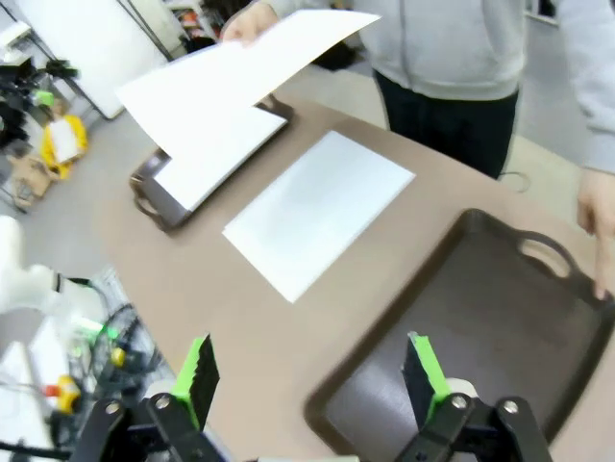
**Question:** Estimate the distance from the camera to the point at <45, 192>.
(A) 80.2 centimetres
(B) 126.2 centimetres
(C) 198.7 centimetres
(D) 312.9 centimetres
**Answer:** (D) 312.9 centimetres

**Question:** The point at <499, 166> is how far from the camera?
(A) 11.3 centimetres
(B) 21.9 centimetres
(C) 82.1 centimetres
(D) 42.4 centimetres
**Answer:** (C) 82.1 centimetres

**Question:** camera to the point at <199, 385> distance pls
(A) 16.4 centimetres
(B) 11.3 centimetres
(C) 23.6 centimetres
(D) 7.9 centimetres
**Answer:** (B) 11.3 centimetres

**Question:** Is the point at <556, 269> at a shallower depth than the point at <427, 116>?
(A) Yes
(B) No
**Answer:** (A) Yes

**Question:** what depth is the point at <585, 285> at
(A) 22.8 centimetres
(B) 37.1 centimetres
**Answer:** (B) 37.1 centimetres

**Question:** How far away from the viewer does the point at <391, 67> sit?
(A) 65.1 centimetres
(B) 117.1 centimetres
(C) 210.4 centimetres
(D) 36.3 centimetres
**Answer:** (A) 65.1 centimetres

